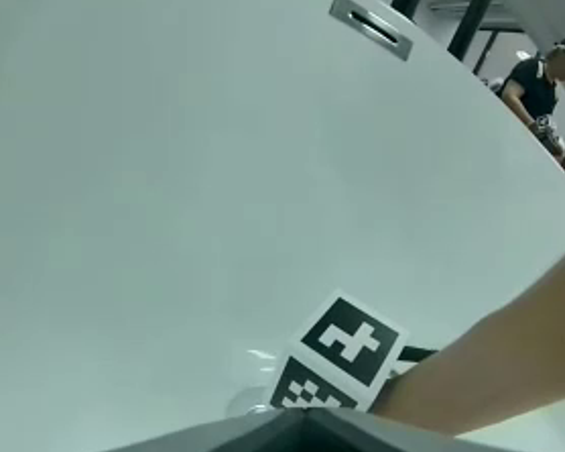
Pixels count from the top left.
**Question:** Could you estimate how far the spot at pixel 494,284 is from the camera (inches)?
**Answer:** 20.0 inches

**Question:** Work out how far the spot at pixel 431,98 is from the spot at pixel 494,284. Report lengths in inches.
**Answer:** 14.9 inches

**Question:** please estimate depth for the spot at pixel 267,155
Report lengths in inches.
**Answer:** 13.3 inches

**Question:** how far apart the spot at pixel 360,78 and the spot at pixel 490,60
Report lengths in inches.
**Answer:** 388.9 inches

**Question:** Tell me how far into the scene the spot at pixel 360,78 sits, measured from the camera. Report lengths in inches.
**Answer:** 13.2 inches

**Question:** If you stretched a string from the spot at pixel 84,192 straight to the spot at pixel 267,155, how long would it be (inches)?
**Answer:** 7.7 inches

